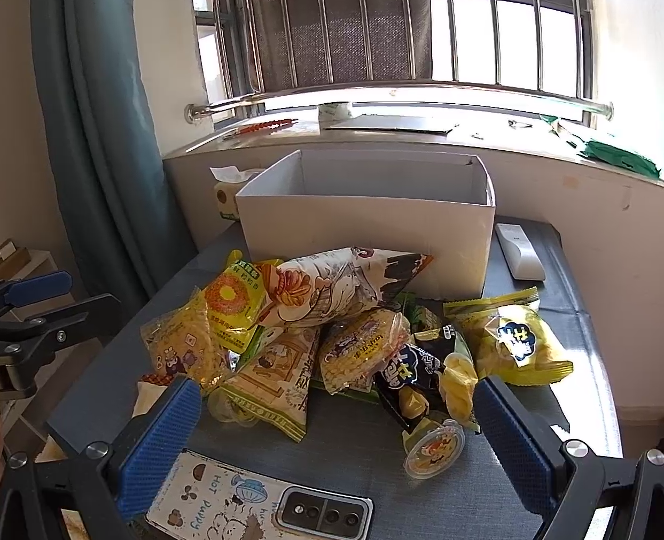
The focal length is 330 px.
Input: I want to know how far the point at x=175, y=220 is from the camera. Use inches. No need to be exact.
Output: About 30in.
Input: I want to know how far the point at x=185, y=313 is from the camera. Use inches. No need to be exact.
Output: About 11in.
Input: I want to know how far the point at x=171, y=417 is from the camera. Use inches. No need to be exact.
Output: About 3in.
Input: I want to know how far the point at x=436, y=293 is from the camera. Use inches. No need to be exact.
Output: About 14in.
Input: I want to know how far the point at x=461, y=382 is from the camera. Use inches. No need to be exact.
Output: About 8in.
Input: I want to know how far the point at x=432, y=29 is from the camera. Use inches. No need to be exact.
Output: About 29in.
